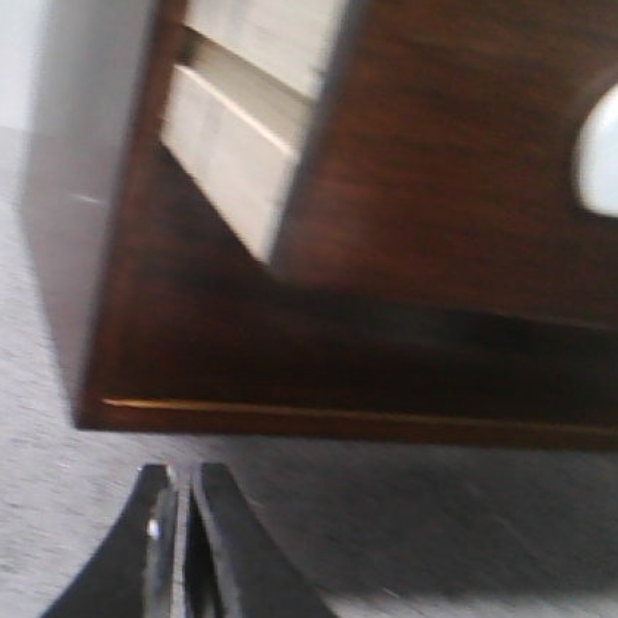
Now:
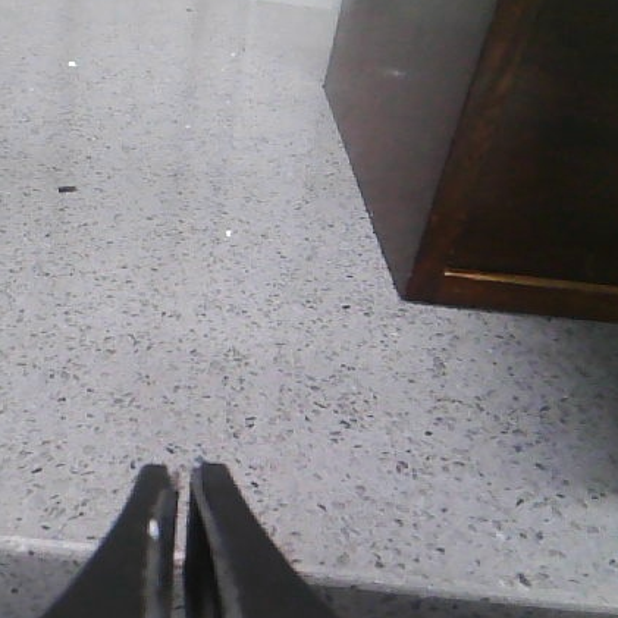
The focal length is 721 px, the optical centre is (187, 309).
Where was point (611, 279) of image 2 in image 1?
[243, 399]
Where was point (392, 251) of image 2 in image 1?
[70, 380]
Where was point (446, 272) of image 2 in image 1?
[111, 401]
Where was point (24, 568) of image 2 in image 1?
out of view
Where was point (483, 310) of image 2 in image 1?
[145, 433]
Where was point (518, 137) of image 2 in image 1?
[157, 286]
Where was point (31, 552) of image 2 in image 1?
out of view
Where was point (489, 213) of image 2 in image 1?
[141, 349]
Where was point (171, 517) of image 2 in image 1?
on the gripper
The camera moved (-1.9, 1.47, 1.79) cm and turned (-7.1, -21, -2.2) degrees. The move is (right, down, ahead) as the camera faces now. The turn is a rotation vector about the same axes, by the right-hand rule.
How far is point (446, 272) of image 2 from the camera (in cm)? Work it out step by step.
In image 1: (111, 401)
Lens distortion: small
Without the rotation = (111, 401) rotated by (7.1, 21, 2.2) degrees = (378, 314)
Disparity in x = 378 - 446 = -68 px
Pixels from centre = 378 - 187 = 191 px
Depth = (focal length * move right - pixels from centre * move ahead) / disparity = (721 * (-1.9) - 191 * 1.79) / (-68) = (-1369.9 - 341.89) / (-68) = -1711.79 / (-68) = 25.2 cm
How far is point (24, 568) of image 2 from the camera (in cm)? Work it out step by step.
In image 1: out of view, so can't triangulate
Depth by eye ≈ 16.7 cm
